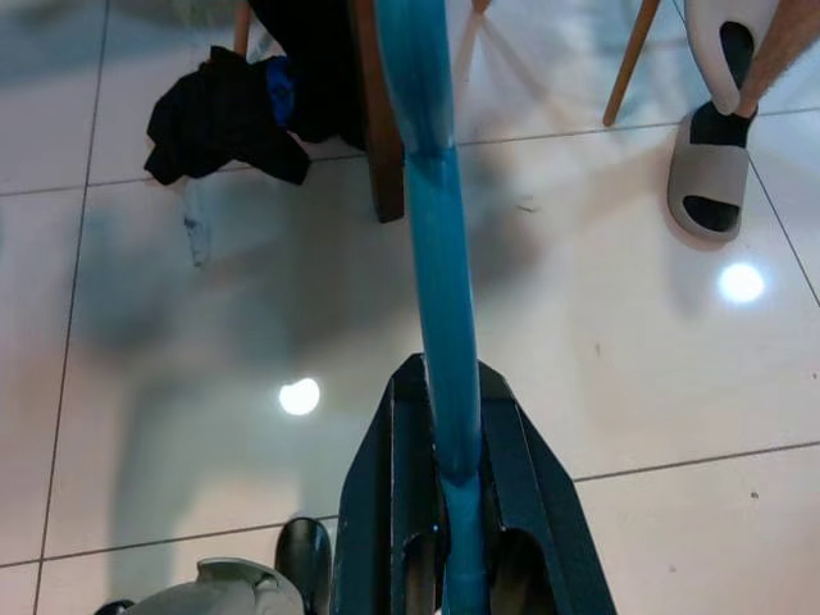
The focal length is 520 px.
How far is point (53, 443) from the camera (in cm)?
73.7
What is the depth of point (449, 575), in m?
0.072
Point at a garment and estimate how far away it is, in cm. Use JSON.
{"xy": [214, 121], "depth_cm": 91.1}
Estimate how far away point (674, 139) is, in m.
0.946
